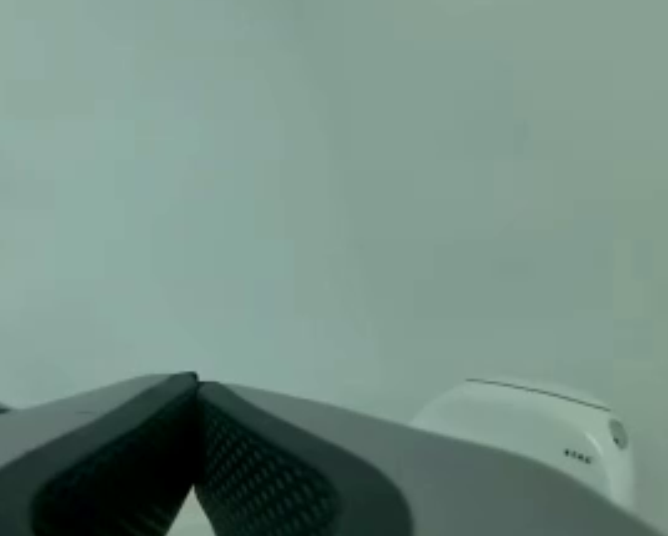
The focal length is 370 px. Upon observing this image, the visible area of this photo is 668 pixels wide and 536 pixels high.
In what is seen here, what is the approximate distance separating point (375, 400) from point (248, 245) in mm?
656

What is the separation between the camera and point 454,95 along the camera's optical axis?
0.767 m

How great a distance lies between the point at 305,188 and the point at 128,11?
24.64 inches

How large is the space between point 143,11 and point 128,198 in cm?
45.3

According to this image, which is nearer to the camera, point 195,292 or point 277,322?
point 195,292

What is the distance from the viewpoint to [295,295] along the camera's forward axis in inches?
38.25

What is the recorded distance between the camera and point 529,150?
0.703 meters

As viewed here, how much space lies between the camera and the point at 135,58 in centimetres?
64.9

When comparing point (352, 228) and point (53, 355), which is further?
point (352, 228)

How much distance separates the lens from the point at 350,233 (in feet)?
3.572

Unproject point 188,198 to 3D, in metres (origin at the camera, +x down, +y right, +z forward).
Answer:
(-0.147, -0.310, 0.758)

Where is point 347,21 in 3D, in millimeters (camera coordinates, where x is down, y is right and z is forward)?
(-633, 70, 872)

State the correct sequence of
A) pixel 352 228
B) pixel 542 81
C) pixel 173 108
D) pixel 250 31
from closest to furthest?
1. pixel 542 81
2. pixel 173 108
3. pixel 250 31
4. pixel 352 228

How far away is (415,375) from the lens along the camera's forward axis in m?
1.114

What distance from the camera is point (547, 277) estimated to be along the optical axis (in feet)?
2.499

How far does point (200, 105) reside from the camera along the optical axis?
764 mm

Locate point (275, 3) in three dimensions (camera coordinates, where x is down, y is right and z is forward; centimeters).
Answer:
(-73.9, -12.5, 89.4)

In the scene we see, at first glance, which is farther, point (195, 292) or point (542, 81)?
point (195, 292)

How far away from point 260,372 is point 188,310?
0.835 feet

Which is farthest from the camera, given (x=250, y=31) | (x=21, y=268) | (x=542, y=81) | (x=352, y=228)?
(x=352, y=228)

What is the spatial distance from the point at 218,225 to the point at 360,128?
464 mm

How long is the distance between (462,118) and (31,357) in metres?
0.996

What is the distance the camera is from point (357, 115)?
0.968 m
